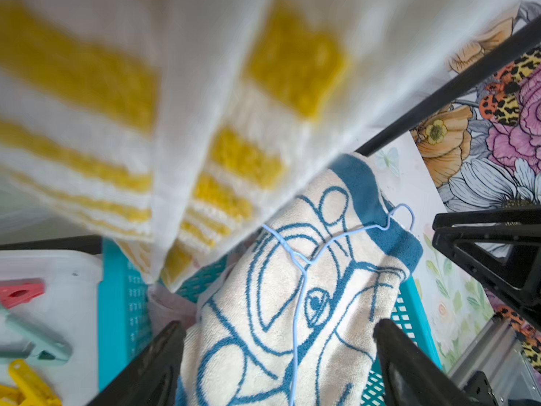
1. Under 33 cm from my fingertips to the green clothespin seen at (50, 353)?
yes
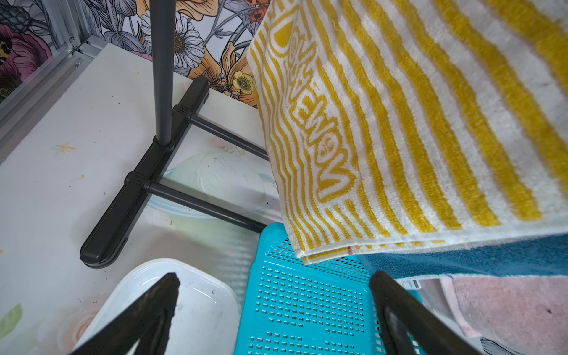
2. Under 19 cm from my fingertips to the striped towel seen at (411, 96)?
yes
